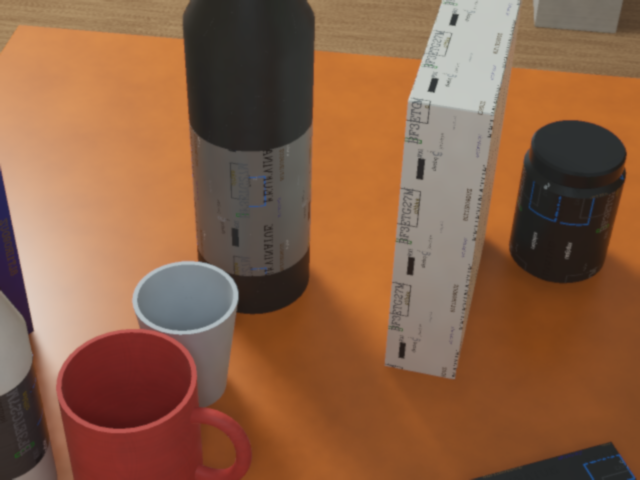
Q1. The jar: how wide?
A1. roughly 0.076 m

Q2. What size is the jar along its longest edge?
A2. roughly 0.127 m

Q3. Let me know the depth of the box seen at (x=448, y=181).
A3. roughly 0.704 m

